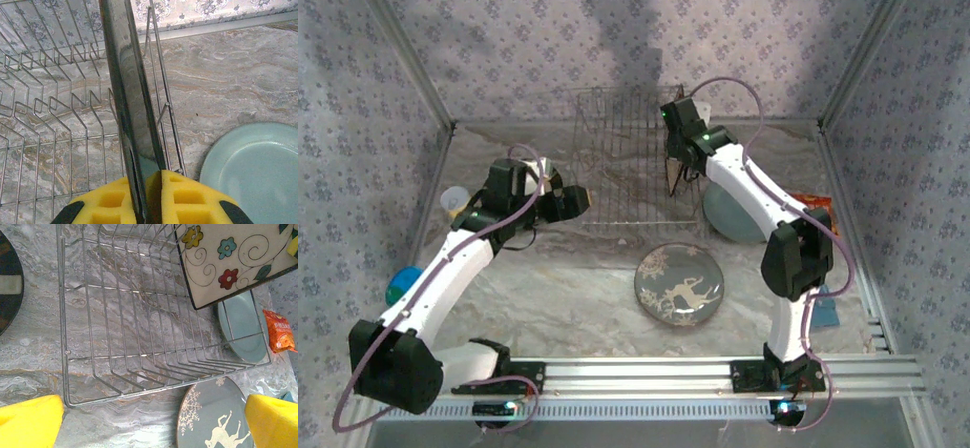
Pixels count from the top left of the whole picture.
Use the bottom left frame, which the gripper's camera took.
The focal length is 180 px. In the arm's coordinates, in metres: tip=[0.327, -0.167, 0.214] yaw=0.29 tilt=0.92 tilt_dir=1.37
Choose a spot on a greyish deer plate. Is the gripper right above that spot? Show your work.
Greyish deer plate: pixel (214, 416)
Spot straight below the gripper: (79, 401)
Offset right in the image ≈ 0.264 m
Offset up in the image ≈ -0.030 m
Image right, in the arm's axes = (cos(yaw), sin(yaw)) = (cos(0.29), sin(0.29)) = (0.958, 0.286)
Image up, in the arm's axes = (-sin(yaw), cos(yaw)) = (-0.286, 0.958)
Move = offset right * image right + offset up * image up = 0.264 * (0.958, 0.286) + (-0.030) * (-0.286, 0.958) = (0.261, 0.047) m
New position = tip + move = (0.327, -0.167) + (0.261, 0.047) = (0.588, -0.120) m
Length of the move = sqrt(0.261^2 + 0.047^2) = 0.265 m
Lined up (within 0.02 m)? 0.265 >= 0.02, so no
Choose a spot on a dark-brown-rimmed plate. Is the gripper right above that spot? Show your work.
Dark-brown-rimmed plate: pixel (6, 284)
Spot straight below the gripper: (79, 401)
Offset right in the image ≈ -0.109 m
Offset up in the image ≈ 0.136 m
Image right, in the arm's axes = (cos(yaw), sin(yaw)) = (cos(0.29), sin(0.29)) = (0.958, 0.286)
Image up, in the arm's axes = (-sin(yaw), cos(yaw)) = (-0.286, 0.958)
Move = offset right * image right + offset up * image up = -0.109 * (0.958, 0.286) + 0.136 * (-0.286, 0.958) = (-0.143, 0.099) m
New position = tip + move = (0.327, -0.167) + (-0.143, 0.099) = (0.184, -0.068) m
Length of the move = sqrt((-0.143)^2 + 0.099^2) = 0.174 m
Lined up (within 0.02 m)? 0.174 >= 0.02, so no
